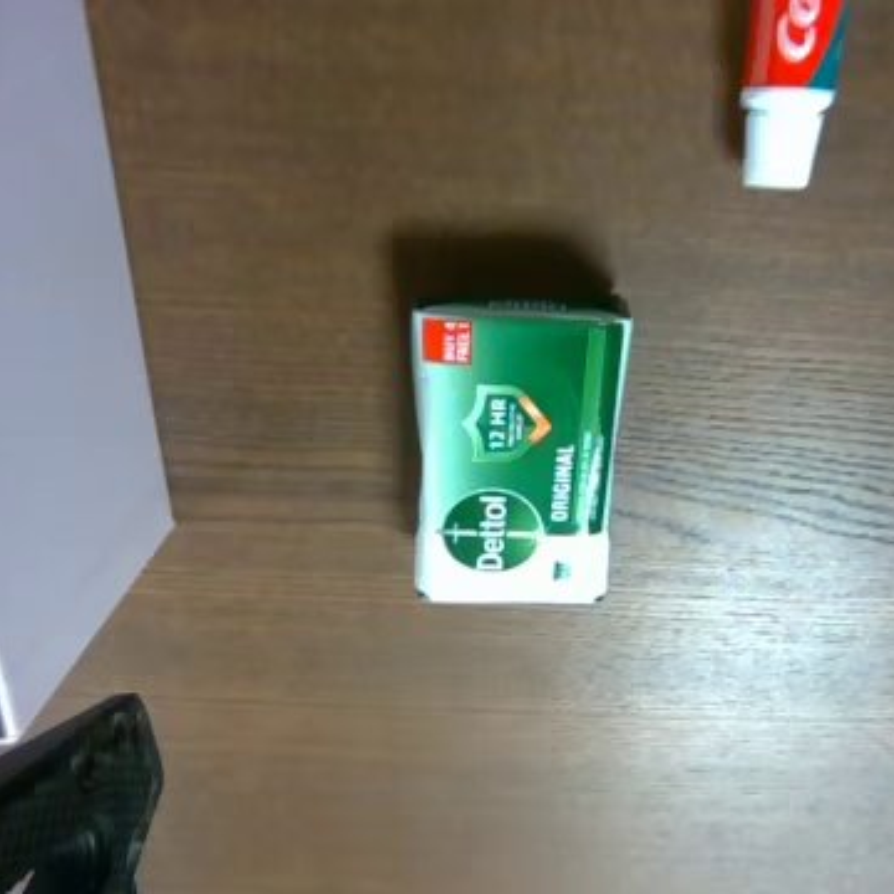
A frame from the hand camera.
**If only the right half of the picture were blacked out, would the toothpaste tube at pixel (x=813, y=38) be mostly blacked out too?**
yes

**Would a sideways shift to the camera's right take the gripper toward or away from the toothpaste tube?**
toward

